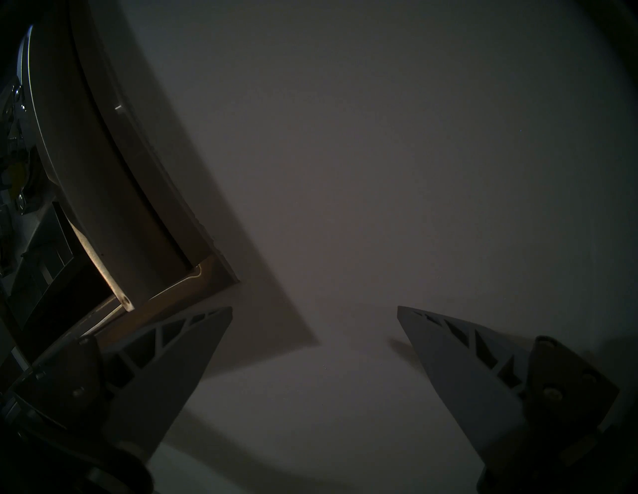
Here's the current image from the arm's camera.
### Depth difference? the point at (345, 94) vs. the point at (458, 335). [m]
about 0.046 m

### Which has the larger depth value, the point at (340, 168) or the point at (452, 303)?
the point at (452, 303)

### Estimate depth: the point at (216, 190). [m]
about 0.153 m

